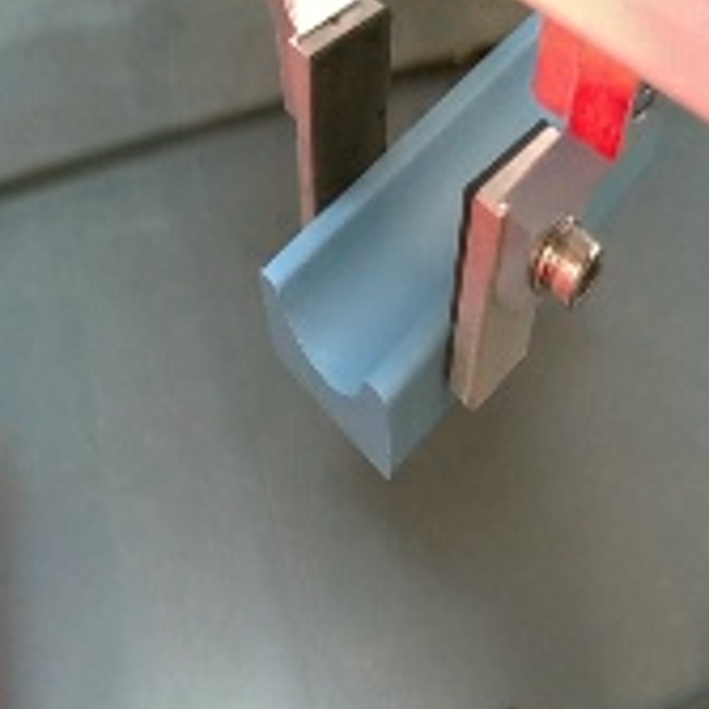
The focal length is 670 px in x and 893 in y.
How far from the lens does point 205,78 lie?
0.266 m

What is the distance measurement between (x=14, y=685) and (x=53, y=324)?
0.095 metres

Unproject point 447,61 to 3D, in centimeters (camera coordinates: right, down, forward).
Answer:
(3.9, -9.2, 28.5)

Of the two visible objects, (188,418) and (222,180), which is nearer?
(188,418)

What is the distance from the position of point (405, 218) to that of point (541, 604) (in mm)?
89

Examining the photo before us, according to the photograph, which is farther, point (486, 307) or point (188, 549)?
point (188, 549)

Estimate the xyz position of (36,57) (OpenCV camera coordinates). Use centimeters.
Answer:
(-11.8, -8.3, 25.4)

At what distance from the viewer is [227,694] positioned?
6.74 inches

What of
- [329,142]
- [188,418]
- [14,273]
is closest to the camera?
[329,142]

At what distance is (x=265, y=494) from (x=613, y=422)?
10.9cm

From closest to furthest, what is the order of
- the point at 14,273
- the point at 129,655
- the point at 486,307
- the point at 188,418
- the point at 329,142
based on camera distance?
the point at 486,307, the point at 329,142, the point at 129,655, the point at 188,418, the point at 14,273

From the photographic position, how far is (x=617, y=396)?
209 millimetres

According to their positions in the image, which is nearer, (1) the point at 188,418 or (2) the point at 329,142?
(2) the point at 329,142

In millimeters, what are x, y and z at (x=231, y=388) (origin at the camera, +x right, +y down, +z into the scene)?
(-40, 8, 217)

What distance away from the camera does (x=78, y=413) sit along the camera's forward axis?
0.214m

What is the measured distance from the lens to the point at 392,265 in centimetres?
14.6

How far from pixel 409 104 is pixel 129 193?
11.5 centimetres

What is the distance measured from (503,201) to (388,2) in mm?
192

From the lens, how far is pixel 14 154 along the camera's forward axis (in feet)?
0.843

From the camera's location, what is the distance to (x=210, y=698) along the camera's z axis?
171 mm

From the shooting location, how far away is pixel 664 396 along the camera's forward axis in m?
0.208

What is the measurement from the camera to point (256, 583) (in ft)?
0.607
